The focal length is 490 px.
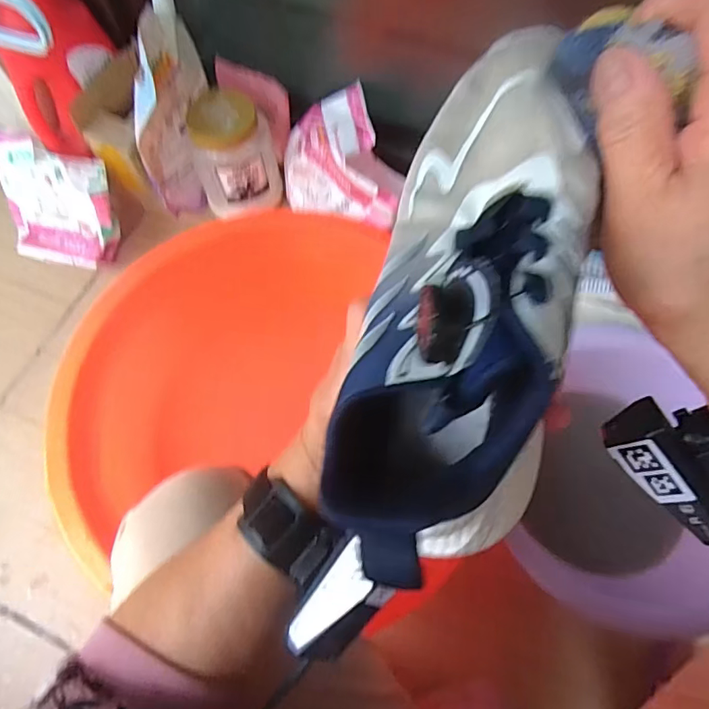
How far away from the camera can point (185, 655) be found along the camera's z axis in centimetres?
25.6

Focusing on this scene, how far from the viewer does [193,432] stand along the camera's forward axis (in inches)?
29.50

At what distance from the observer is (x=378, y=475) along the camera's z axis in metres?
0.173

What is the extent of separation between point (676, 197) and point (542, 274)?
0.057 m

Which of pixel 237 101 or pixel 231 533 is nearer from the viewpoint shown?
pixel 231 533

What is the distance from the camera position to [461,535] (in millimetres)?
201

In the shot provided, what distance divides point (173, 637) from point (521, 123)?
29.6cm

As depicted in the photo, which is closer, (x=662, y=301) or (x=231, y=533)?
(x=662, y=301)

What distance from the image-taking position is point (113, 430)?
2.109ft

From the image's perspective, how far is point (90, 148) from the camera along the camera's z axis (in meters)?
0.748

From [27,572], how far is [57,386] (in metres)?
0.265

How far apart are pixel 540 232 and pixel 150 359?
0.617 m

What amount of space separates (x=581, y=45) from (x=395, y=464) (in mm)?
167

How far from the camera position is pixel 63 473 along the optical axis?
1.835ft

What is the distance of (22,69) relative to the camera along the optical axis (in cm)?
67.2

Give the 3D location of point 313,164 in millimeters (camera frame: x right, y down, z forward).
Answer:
(-58, -268, 687)

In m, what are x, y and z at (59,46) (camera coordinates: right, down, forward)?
(-0.399, -0.417, 0.653)

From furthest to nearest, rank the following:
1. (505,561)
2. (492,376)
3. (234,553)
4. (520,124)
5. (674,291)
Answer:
(505,561) > (234,553) > (520,124) > (674,291) > (492,376)

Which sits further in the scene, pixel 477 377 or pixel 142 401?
pixel 142 401

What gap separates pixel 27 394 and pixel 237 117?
519 mm

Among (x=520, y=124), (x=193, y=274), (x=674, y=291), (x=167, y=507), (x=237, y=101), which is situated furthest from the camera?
(x=193, y=274)

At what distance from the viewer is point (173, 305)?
0.693m

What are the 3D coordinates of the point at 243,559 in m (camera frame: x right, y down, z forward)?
(-0.060, 0.111, 0.268)
